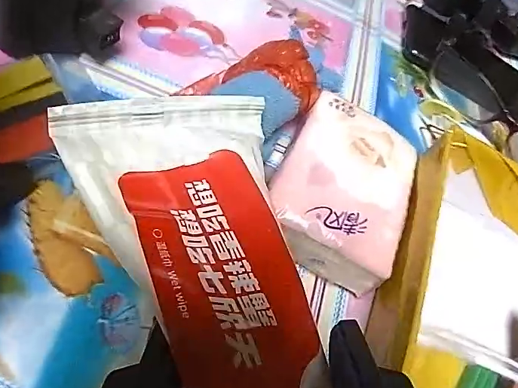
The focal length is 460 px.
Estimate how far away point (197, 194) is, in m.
0.134
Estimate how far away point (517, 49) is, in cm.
36.3
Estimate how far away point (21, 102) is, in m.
0.155
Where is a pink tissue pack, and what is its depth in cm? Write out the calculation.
Position in the image: (341, 187)
Endpoints: (282, 161), (402, 225)
Apparent size = √((402 - 282)² + (225 - 161)²) = 136 px
Real size ≈ 5.5 cm
Distance = focal length × real size / apparent size = 460 × 5.5 / 136 = 18.6 cm
